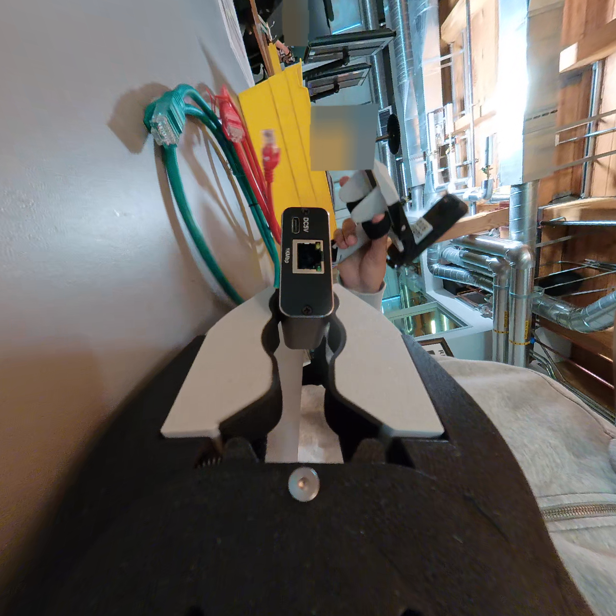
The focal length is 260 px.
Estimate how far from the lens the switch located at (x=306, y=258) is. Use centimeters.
around 11 centimeters
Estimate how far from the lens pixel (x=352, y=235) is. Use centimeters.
around 36 centimeters
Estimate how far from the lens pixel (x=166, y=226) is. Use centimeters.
around 12 centimeters
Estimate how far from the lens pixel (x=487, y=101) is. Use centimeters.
around 319 centimeters
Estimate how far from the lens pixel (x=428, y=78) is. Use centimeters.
around 388 centimeters
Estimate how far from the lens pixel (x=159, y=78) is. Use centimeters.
around 15 centimeters
